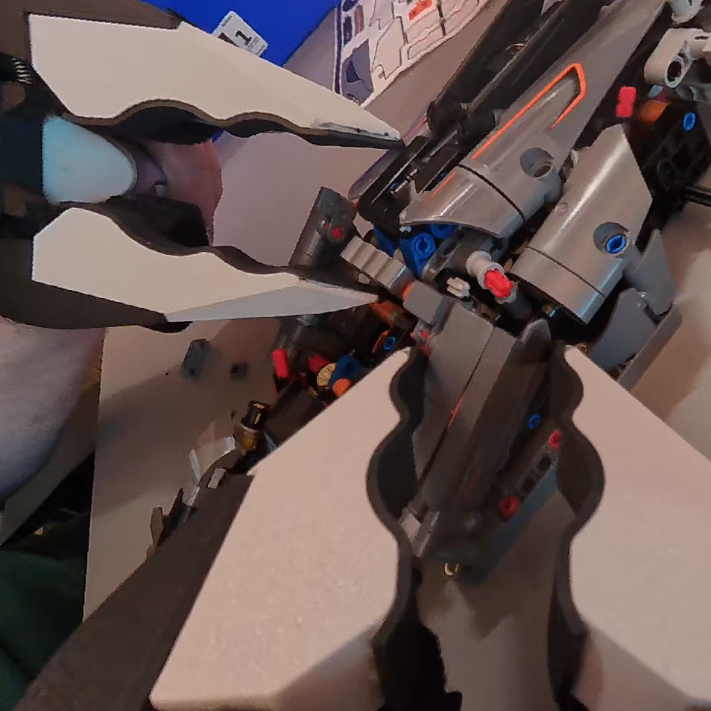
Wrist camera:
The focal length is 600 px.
Seen from the camera, of the point at [391, 560] and the point at [618, 159] the further one is the point at [618, 159].
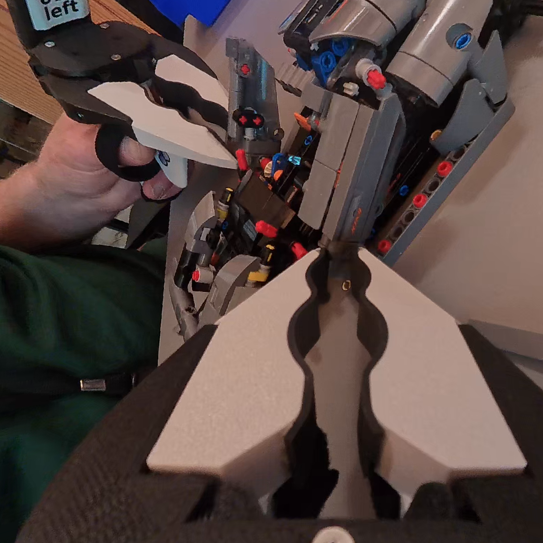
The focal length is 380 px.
Seen from the camera, of the point at [141, 253] and the point at [305, 77] the further one is the point at [141, 253].
